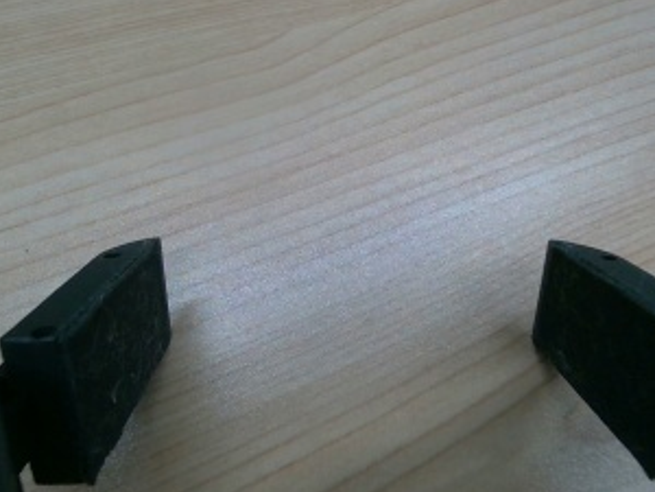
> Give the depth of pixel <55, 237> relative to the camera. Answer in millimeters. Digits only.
112
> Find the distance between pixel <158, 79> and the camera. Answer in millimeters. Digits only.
137
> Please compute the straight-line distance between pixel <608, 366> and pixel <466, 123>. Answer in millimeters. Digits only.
78
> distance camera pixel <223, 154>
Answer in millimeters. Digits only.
126
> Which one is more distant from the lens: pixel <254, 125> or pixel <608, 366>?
pixel <254, 125>
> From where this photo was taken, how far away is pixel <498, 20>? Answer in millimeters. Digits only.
156
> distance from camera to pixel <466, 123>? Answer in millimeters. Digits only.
135
